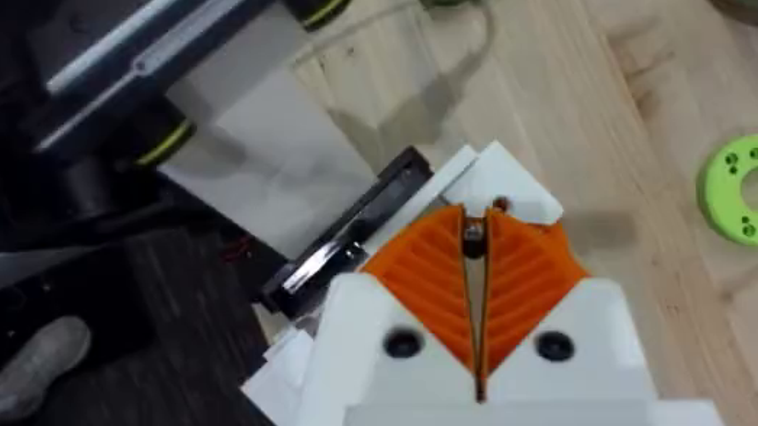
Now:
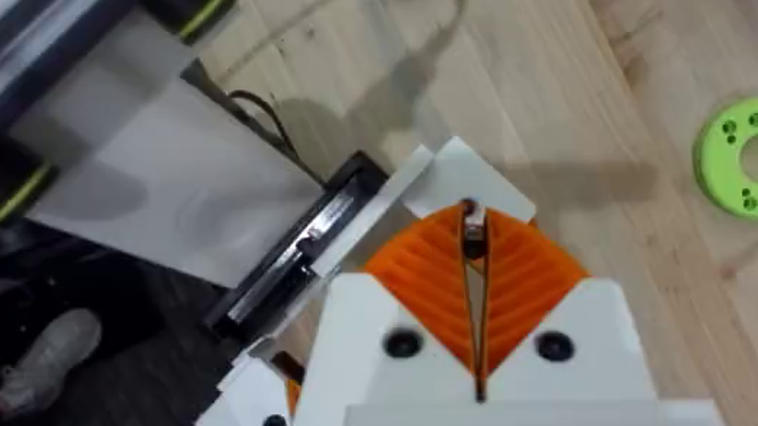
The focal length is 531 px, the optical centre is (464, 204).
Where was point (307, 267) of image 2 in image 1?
[360, 246]
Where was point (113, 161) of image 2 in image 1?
[228, 128]
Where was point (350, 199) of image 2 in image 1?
[399, 189]
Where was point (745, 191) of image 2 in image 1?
[745, 219]
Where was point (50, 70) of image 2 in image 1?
[212, 41]
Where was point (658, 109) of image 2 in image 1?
[667, 139]
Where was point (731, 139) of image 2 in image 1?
[733, 170]
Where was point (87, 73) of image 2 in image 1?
[226, 50]
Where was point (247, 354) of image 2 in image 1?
[293, 326]
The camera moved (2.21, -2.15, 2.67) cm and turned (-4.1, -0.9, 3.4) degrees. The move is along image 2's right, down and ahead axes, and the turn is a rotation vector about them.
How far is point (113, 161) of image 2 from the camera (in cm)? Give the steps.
In image 1: (228, 128)
Lens distortion: small
Corrected for the turn = (228, 128) rotated by (4.1, 0.9, -3.4) degrees = (230, 103)
Parallax in x = 230 - 113 = 117 px
Pixels from centre = 230 - 464 = -234 px
Depth = (focal length · move right - pixels from centre · move ahead) / parallax = (531 · 2.21 - (-234) · 2.67) / 117 = (1173.51 - (-624.78)) / 117 = 1798.29 / 117 = 15.4 cm
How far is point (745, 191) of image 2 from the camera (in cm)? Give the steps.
In image 1: (745, 219)
Lens distortion: small
Corrected for the turn = (745, 219) rotated by (4.1, 0.9, -3.4) degrees = (756, 164)
Parallax in y = 164 - 191 = -27 px
Pixels from centre = 164 - 204 = -40 px
Depth = (focal length · move down - pixels from centre · move ahead) / parallax = (531 · (-2.15) - (-40) · 2.67) / (-27) = (-1141.65 - (-106.8)) / (-27) = -1034.85 / (-27) = 38.3 cm
